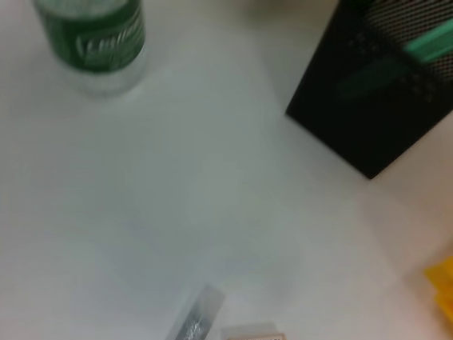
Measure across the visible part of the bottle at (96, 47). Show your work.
True size ≈ 5.4 cm
Edges: (51, 47), (145, 47)
Size in pixels = 145 - 51 = 94 px
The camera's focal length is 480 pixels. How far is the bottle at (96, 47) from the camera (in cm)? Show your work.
Distance = focal length * true size / size in pixels = 480 * 5.4 / 94 = 27.6 cm
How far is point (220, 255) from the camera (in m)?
0.286
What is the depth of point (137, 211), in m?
0.291
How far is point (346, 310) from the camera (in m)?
0.282
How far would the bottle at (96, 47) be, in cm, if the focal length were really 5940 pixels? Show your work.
Distance = focal length * true size / size in pixels = 5940 * 5.4 / 94 = 341.2 cm
